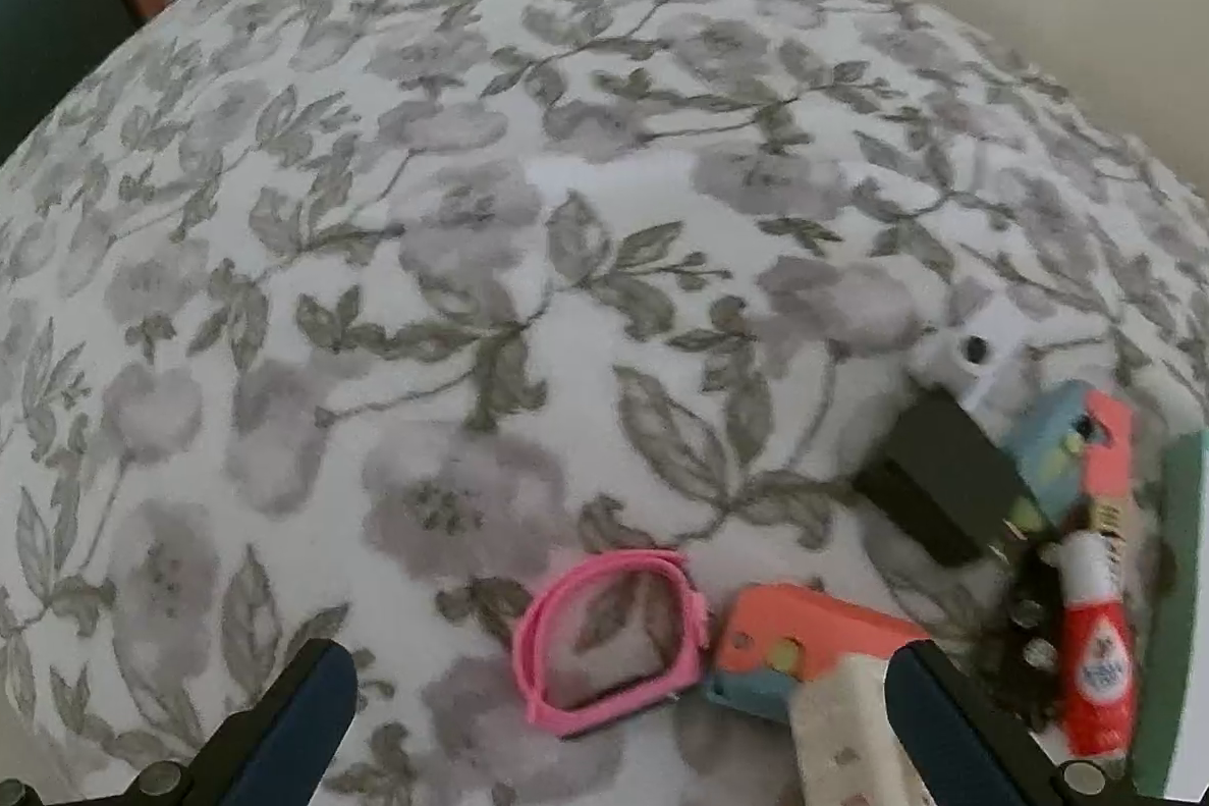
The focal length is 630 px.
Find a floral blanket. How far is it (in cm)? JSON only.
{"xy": [487, 236], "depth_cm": 24.3}
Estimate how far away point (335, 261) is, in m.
0.240
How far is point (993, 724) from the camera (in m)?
0.076
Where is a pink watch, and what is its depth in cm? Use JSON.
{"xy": [532, 637], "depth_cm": 18.5}
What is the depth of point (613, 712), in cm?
17.5
